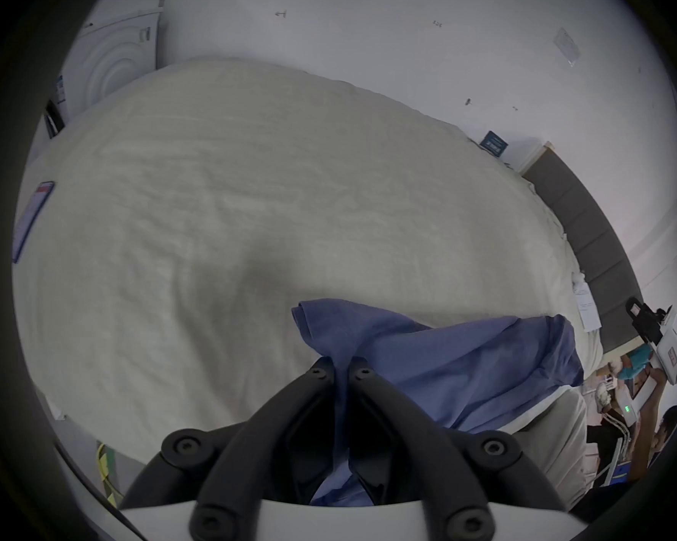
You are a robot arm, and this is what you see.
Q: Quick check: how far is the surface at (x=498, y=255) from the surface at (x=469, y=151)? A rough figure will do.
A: 57 cm
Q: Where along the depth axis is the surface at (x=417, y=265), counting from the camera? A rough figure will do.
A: 27 cm
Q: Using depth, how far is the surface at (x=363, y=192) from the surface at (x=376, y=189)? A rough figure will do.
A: 3 cm
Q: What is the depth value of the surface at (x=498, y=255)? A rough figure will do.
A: 36 cm
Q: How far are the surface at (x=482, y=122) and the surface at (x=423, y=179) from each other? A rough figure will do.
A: 99 cm
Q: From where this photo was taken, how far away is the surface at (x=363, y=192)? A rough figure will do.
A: 30 cm
